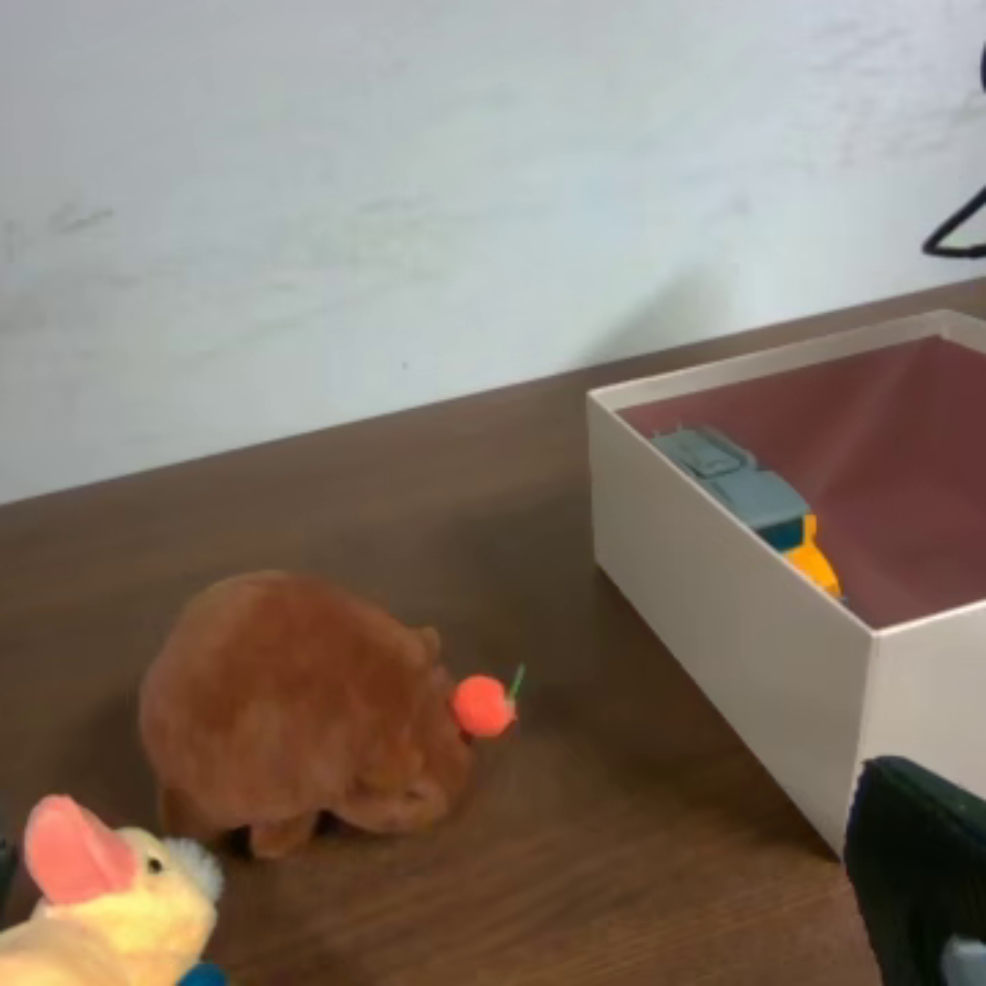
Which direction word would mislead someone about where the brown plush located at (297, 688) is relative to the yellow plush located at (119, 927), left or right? left
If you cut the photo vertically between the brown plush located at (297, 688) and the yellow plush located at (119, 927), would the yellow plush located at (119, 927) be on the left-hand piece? yes
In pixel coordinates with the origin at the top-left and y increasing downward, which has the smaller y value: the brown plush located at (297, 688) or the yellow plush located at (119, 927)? the brown plush
